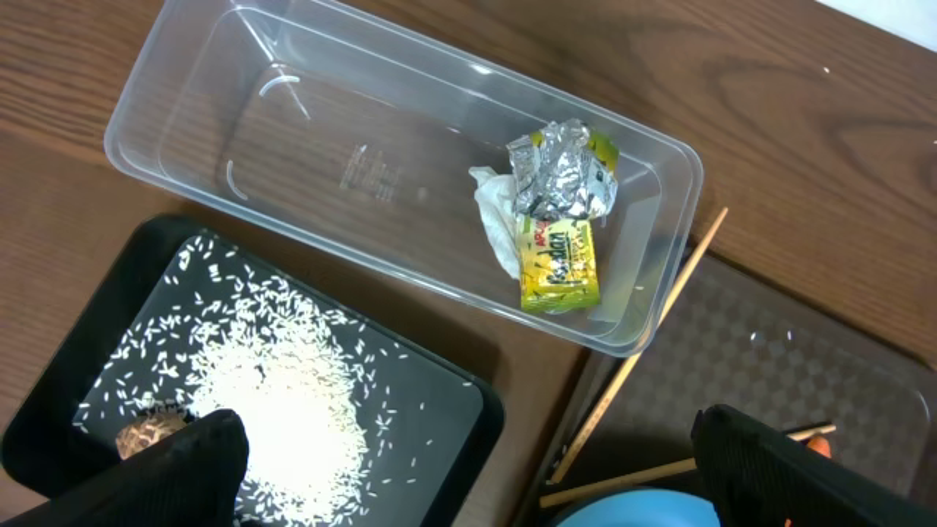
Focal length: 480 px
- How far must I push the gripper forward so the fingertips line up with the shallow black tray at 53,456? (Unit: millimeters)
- 153 millimeters
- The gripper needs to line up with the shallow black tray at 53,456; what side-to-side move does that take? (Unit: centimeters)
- left by 27.7 centimeters
